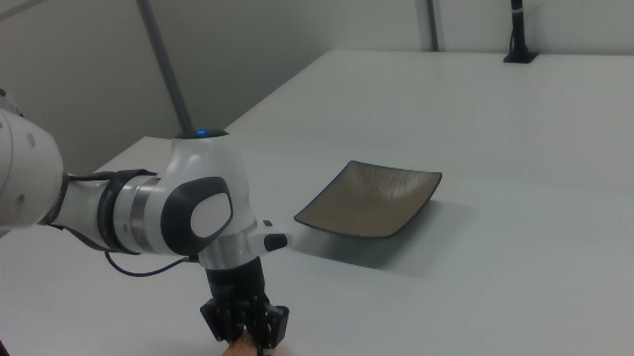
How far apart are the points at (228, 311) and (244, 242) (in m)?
0.12
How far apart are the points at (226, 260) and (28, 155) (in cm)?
34.3
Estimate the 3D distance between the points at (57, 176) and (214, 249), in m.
0.29
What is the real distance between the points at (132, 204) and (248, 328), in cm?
26.2
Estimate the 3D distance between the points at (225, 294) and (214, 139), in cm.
21.6
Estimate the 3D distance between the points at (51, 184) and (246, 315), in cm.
39.0
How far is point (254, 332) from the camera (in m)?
0.98
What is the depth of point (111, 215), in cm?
83.0
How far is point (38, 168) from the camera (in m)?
0.62
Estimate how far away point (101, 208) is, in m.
0.84
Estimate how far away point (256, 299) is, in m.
0.96
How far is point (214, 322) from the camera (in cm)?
101.4
